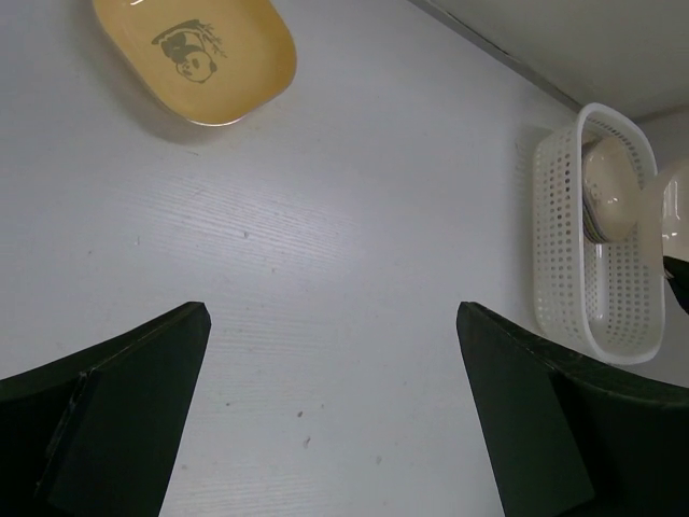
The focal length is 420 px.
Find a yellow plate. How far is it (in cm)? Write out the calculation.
Location: (213, 58)
Edge pixels: (130, 63), (295, 63)
Span in the image = 295 - 130 = 165 px
Physical span ≈ 13.4 cm
Depth = focal length · physical span / span in the image = 420 · 13.4 / 165 = 34.1 cm
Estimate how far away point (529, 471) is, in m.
0.094
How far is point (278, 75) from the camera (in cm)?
37.7
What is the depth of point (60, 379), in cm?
8.1
